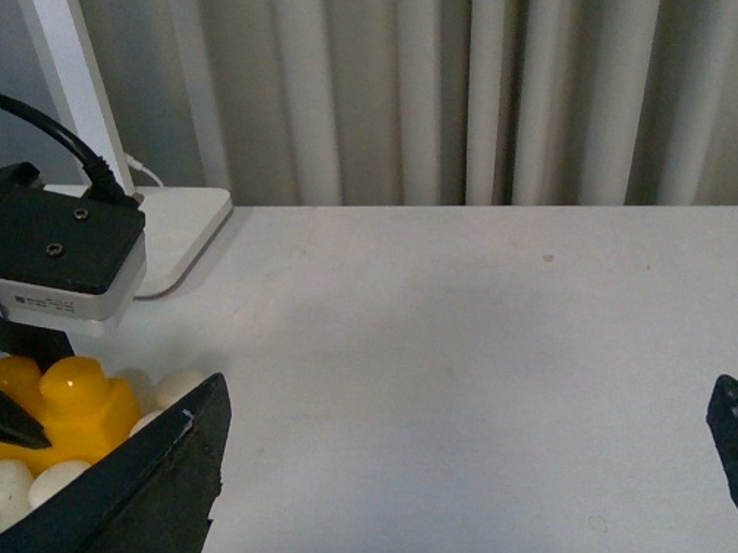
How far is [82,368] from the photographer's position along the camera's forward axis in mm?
258

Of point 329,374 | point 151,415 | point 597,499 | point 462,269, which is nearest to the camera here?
point 597,499

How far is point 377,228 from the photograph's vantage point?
0.53 metres

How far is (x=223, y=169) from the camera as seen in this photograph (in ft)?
1.88

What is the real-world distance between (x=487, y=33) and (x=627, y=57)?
11.6 centimetres

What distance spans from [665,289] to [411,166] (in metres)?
0.26

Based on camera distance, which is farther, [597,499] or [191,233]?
[191,233]

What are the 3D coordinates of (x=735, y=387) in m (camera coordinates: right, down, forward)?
(0.058, 0.018, 0.089)

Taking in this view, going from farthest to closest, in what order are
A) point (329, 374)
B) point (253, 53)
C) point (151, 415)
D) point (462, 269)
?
point (253, 53) → point (462, 269) → point (329, 374) → point (151, 415)

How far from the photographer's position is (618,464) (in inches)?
11.10

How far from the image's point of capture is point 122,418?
275 millimetres

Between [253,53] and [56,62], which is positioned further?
[253,53]

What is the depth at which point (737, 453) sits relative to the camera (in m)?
0.09

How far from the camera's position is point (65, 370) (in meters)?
0.26

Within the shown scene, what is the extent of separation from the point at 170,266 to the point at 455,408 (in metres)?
0.23

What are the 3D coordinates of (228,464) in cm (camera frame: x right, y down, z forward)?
(-7.0, 9.3, 29.8)

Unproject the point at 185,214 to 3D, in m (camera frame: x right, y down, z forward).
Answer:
(-0.153, -0.052, 0.501)

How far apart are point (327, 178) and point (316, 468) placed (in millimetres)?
331

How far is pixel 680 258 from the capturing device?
45.1 centimetres

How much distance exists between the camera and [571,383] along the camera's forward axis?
33.4 centimetres

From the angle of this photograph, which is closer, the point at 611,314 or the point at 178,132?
the point at 611,314

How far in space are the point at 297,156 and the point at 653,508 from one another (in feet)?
1.40

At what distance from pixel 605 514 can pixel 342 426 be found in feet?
0.45
